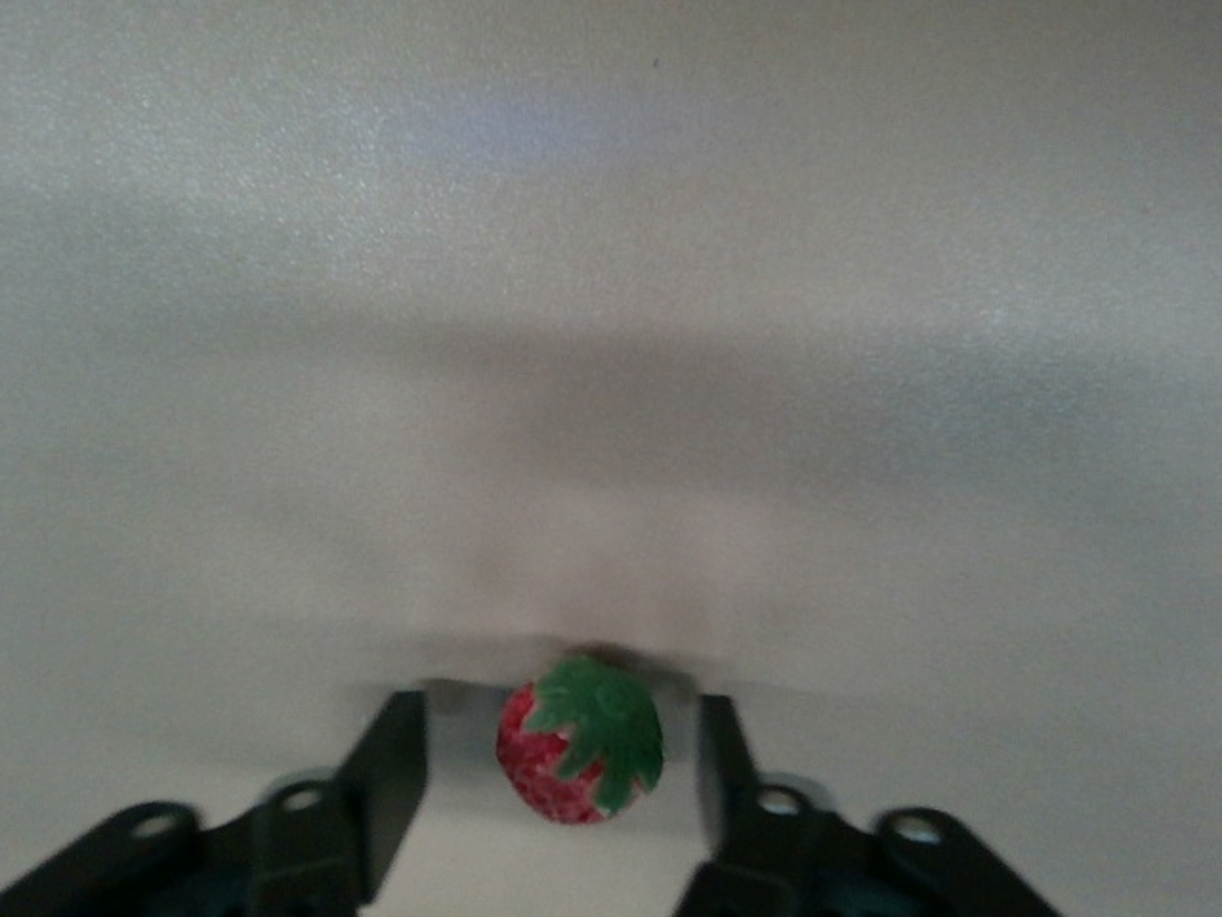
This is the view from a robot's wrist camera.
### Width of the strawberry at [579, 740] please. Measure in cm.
Somewhere near 3 cm.

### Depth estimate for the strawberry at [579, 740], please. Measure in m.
I'd say 0.13 m.

